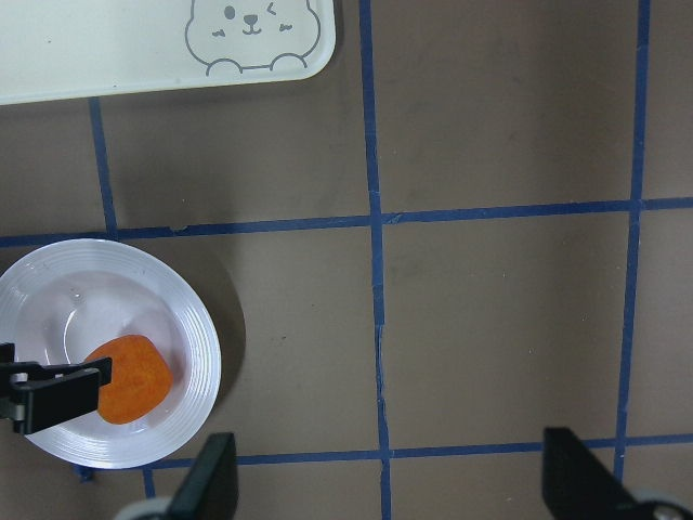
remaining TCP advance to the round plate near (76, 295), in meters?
0.305
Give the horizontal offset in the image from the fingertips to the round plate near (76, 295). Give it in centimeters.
left by 26.6
